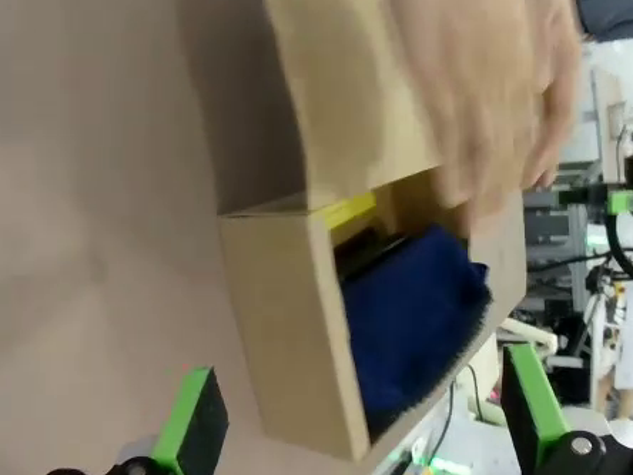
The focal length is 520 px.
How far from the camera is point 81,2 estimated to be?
10.56 inches

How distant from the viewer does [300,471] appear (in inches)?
16.73

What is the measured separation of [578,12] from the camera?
7.478 feet

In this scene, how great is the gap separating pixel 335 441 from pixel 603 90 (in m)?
2.24

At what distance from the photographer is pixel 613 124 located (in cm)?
211.5

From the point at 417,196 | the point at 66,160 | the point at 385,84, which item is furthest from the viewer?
the point at 417,196

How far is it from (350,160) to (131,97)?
5.78 inches

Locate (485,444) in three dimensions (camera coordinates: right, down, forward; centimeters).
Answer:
(29.8, 37.5, 84.5)

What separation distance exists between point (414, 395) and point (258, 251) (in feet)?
0.50

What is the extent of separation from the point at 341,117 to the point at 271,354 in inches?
6.75

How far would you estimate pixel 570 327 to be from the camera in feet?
8.23

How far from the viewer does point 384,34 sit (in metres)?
0.39

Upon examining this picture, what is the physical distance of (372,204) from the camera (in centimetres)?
50.7

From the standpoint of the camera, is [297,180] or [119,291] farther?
[297,180]

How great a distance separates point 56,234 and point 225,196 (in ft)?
0.43

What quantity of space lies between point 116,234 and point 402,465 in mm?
719

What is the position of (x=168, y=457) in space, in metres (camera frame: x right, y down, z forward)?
(-0.034, 0.049, 0.105)

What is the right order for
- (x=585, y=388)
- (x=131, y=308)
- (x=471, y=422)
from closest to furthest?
(x=131, y=308) < (x=471, y=422) < (x=585, y=388)

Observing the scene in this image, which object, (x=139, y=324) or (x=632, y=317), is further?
(x=632, y=317)

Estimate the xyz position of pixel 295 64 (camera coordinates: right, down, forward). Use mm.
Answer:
(-13, -103, 297)

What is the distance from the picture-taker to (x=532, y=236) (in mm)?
2638

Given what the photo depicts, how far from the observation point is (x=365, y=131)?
35.2 centimetres
